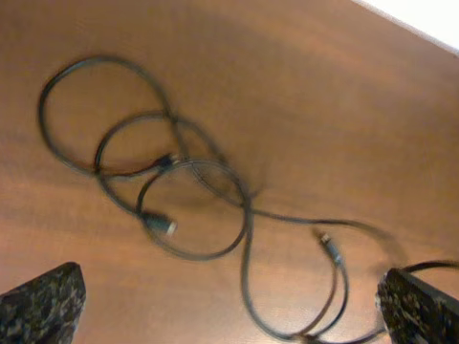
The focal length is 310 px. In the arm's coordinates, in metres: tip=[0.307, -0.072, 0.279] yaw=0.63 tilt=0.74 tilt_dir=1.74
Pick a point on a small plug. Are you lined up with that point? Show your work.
Small plug: pixel (159, 223)
Where the gripper would land if lowered straight down: (144, 245)
Error right in the picture ≈ 0.015 m
Error up in the picture ≈ 0.026 m
Picture right, in the arm's axes = (cos(yaw), sin(yaw)) = (cos(0.63), sin(0.63)) = (0.808, 0.589)
Picture up, in the arm's axes = (-sin(yaw), cos(yaw)) = (-0.589, 0.808)
Move = error right × picture right + error up × picture up = 0.015 × (0.808, 0.589) + 0.026 × (-0.589, 0.808) = (-0.003, 0.030) m
Goal = tip + move = (0.307, -0.072) + (-0.003, 0.030) = (0.304, -0.042) m
Distance to move = √((-0.003)² + 0.030²) = 0.030 m
Lined up (within 0.02 m)? 0.030 ≥ 0.02, so no
